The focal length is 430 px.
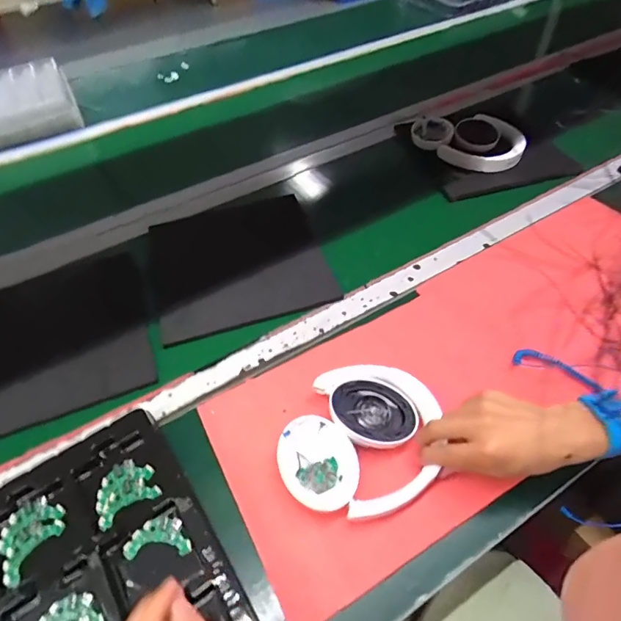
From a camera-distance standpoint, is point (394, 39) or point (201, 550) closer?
point (201, 550)

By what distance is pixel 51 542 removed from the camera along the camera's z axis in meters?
0.426

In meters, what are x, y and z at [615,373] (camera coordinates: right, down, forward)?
(0.342, 0.071, 0.488)

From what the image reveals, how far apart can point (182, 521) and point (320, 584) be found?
14.6cm

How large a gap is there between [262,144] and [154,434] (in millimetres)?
918

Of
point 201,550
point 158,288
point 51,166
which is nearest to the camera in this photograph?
point 201,550

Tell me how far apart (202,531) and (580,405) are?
0.381 metres

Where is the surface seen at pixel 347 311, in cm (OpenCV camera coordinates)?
(5.2, 0.2, 61.1)

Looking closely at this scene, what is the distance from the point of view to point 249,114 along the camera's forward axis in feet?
3.534

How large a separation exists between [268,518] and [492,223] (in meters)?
0.566

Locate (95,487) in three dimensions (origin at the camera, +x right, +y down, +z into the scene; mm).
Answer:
(-224, 184, 452)

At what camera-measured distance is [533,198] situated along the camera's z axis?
0.768 m

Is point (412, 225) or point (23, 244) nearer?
point (412, 225)

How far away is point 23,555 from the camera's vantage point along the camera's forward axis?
1.374ft

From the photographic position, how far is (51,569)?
0.408 m

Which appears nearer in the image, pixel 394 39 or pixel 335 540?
pixel 335 540

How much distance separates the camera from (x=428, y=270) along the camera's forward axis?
2.141ft

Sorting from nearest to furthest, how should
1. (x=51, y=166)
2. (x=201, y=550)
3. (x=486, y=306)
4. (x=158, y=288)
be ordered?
1. (x=201, y=550)
2. (x=486, y=306)
3. (x=158, y=288)
4. (x=51, y=166)

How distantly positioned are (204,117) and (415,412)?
2.913 feet

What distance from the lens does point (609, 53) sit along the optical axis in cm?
110.7

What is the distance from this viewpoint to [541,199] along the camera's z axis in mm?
746

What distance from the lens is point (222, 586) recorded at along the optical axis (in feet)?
1.285

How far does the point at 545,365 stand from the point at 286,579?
0.375m
